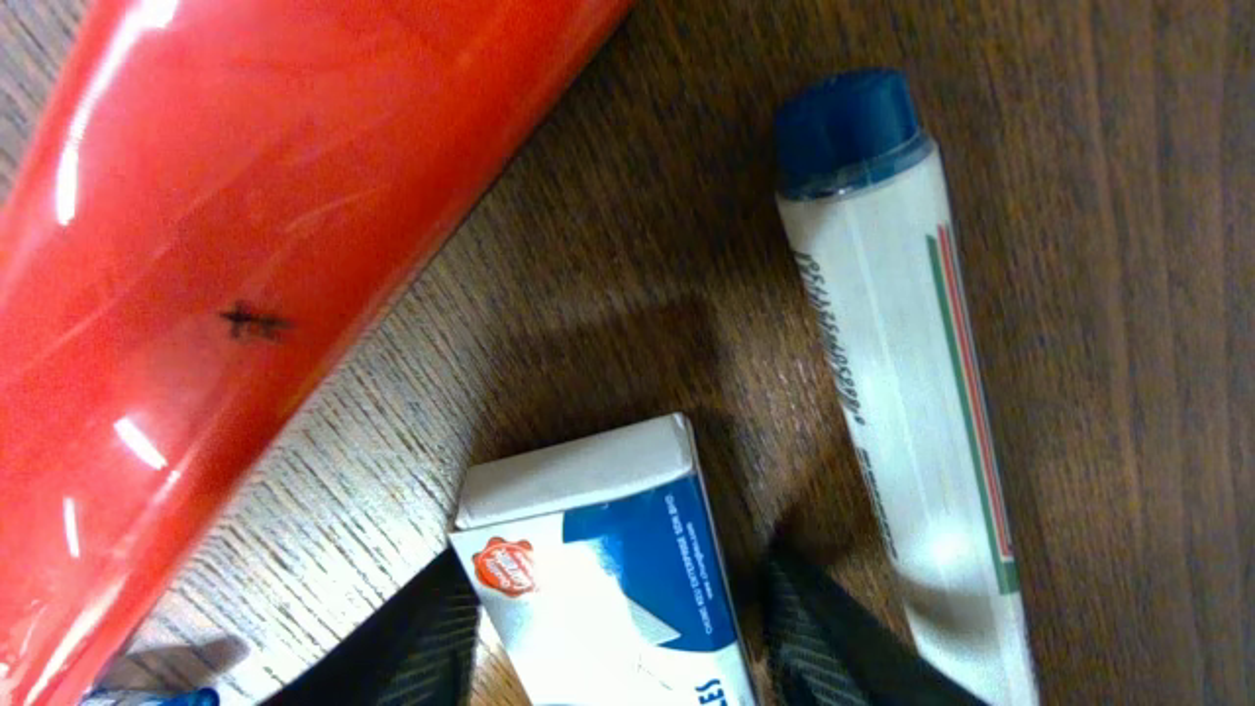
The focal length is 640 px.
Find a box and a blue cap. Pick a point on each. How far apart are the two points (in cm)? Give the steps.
Box: at (581, 538), depth ≈ 7.5 cm
Blue cap: at (848, 120), depth ≈ 5.9 cm
Difference across the image ≈ 5.1 cm
Depth difference = 7.5 - 5.9 = 1.6 cm
Straight-line distance = √(difference across the image² + depth difference²) = √(5.1² + 1.6²) = 5.3 cm
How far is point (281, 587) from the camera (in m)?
0.099
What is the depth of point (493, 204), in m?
0.075
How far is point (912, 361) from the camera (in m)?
0.068
